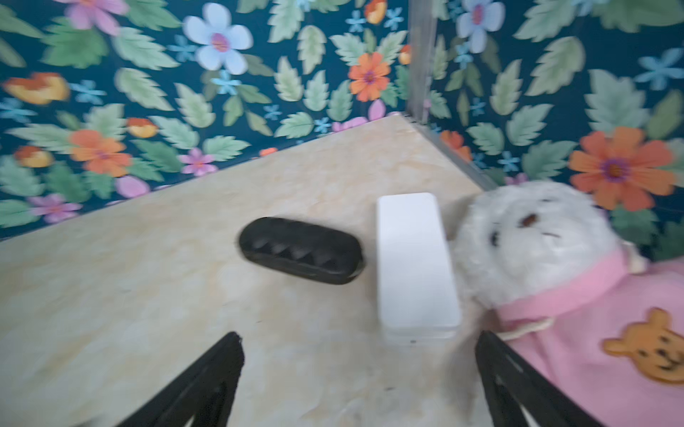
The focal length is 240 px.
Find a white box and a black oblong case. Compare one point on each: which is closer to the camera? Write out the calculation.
White box: pixel (414, 262), depth: about 22.5 cm
Black oblong case: pixel (300, 249), depth: about 27.0 cm
Compare the depths: 22.5 < 27.0
Answer: white box
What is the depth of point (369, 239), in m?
0.31
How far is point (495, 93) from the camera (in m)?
0.38
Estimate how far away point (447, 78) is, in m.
0.46
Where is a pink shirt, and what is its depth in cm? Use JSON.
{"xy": [583, 349], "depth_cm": 16.0}
